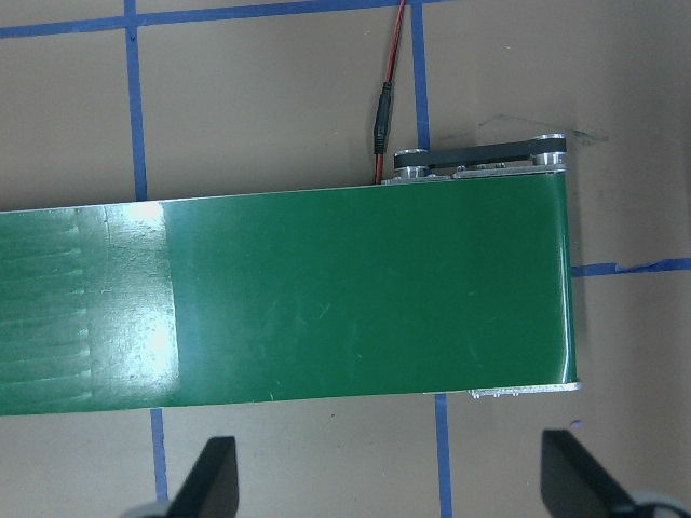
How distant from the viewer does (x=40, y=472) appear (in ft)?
1.41

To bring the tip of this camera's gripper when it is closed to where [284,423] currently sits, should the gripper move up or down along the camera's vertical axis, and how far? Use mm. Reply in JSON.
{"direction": "down", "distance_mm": 83}

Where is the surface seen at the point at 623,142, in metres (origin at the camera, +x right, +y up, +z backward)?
(0.227, 0.095, -0.417)

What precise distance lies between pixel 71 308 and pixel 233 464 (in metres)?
0.28

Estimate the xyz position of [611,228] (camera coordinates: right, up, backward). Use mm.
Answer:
(218, 23, -419)

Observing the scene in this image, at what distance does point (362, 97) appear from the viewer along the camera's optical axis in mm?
419

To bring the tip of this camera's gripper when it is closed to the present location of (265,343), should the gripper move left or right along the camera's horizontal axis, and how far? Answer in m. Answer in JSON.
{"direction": "left", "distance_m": 0.073}

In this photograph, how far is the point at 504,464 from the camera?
424mm

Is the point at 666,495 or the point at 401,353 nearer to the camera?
the point at 401,353

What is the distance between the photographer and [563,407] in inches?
16.62

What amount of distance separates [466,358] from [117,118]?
346mm

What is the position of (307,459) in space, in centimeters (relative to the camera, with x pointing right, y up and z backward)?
(-3.8, -17.4, -42.6)

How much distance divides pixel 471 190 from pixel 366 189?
0.07 meters

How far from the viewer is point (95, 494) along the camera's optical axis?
1.409ft

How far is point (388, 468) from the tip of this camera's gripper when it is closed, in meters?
0.29

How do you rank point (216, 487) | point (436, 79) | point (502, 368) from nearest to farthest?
point (216, 487), point (502, 368), point (436, 79)

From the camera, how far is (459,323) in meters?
0.36

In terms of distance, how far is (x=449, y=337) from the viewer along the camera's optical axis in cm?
35.5

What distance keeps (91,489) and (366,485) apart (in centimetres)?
23.8

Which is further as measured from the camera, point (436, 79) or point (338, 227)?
point (436, 79)

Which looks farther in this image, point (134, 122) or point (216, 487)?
point (134, 122)

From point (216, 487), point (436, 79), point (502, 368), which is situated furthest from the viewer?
point (436, 79)

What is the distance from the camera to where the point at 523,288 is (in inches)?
13.98

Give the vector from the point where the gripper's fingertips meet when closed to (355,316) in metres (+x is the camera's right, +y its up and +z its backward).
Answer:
(-0.008, 0.016, -0.197)

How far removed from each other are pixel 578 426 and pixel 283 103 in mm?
371

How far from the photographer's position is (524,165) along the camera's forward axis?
38.0cm

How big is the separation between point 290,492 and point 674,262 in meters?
0.38
